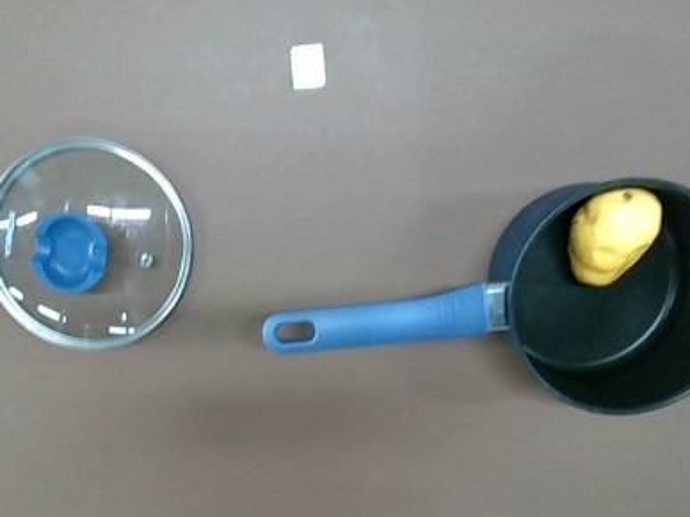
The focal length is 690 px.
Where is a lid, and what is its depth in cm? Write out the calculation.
Position in the image: (88, 265)
Edge pixels: (86, 139), (86, 347)
Span in the image = 347 - 139 = 208 px
Actual span ≈ 17.0 cm
Depth = focal length × actual span / span in the image = 690 × 17.0 / 208 = 56.4 cm
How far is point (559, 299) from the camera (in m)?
0.559
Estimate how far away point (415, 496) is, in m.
0.594
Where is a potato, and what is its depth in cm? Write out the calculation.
Position in the image: (612, 231)
Edge pixels: (571, 271), (650, 192)
Span in the image = √((650 - 571)² + (271 - 192)²) = 112 px
Actual span ≈ 7.5 cm
Depth = focal length × actual span / span in the image = 690 × 7.5 / 112 = 46.2 cm
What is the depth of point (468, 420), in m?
0.583
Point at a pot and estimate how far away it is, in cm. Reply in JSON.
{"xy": [639, 333], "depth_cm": 56.3}
